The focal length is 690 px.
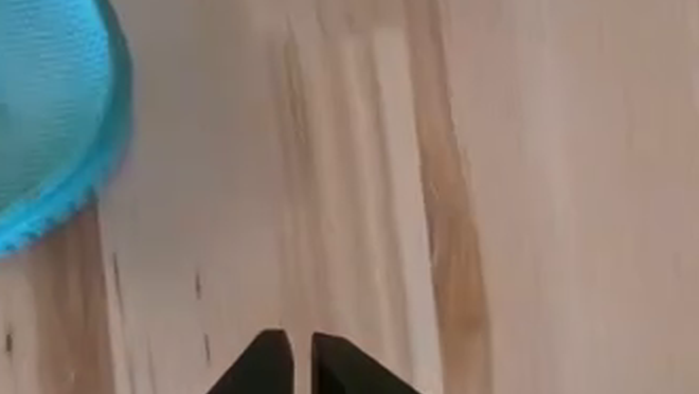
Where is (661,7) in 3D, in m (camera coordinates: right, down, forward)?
(0.092, -0.056, 0.226)

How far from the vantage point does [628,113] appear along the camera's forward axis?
21.9 cm

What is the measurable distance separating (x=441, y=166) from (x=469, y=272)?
31mm

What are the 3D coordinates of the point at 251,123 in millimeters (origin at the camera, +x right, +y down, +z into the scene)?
(-27, -20, 185)

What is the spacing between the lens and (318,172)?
18.9cm

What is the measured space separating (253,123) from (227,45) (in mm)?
22

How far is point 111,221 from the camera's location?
0.562ft

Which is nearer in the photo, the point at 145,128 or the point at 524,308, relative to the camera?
the point at 145,128

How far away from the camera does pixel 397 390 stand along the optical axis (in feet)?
0.272

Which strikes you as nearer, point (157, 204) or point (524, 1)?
point (157, 204)

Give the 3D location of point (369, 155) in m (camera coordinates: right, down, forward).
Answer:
(0.005, -0.011, 0.194)

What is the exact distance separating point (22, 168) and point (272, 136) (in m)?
0.065

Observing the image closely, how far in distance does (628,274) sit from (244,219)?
116 millimetres

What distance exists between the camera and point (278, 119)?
187mm

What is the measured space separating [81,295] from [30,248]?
1.8 centimetres

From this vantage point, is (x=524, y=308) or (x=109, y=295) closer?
(x=109, y=295)

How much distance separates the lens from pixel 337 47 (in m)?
0.194

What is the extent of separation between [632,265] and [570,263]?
20mm

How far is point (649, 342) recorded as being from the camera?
8.48 inches

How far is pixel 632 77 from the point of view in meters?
0.221

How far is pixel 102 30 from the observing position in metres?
0.165
